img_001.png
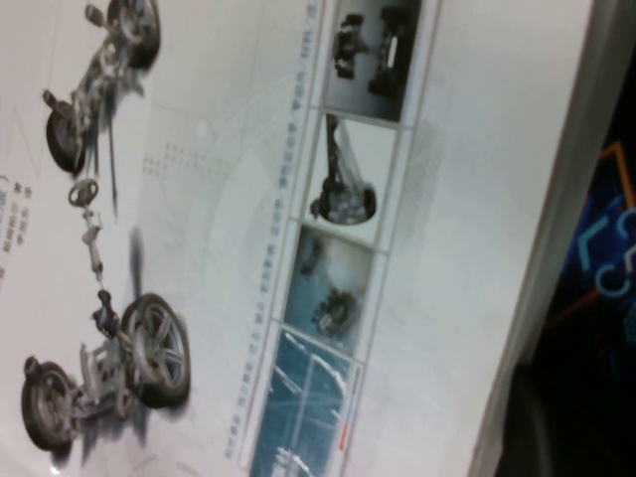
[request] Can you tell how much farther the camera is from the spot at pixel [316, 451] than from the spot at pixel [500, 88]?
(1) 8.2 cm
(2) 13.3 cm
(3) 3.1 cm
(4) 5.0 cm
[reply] 3
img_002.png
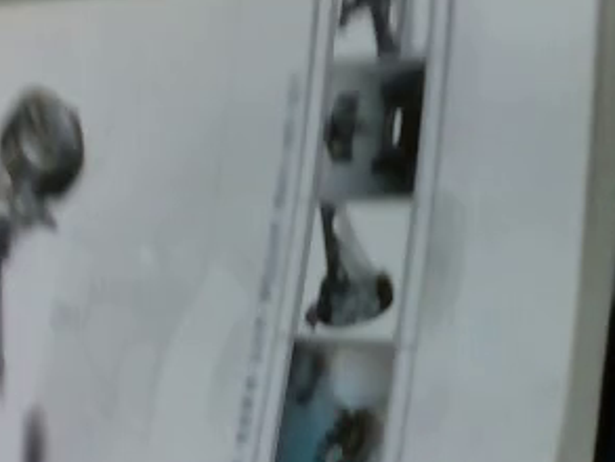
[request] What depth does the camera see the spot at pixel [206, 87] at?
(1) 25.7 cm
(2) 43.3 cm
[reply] 1
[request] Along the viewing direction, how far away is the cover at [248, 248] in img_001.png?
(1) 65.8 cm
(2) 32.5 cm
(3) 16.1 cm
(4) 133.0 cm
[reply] 3
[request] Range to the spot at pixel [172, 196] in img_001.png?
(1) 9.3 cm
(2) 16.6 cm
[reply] 2
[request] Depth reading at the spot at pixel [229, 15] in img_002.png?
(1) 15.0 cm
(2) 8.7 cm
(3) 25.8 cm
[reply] 3
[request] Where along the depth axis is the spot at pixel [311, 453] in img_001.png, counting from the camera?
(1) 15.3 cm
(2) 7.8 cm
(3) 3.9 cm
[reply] 1
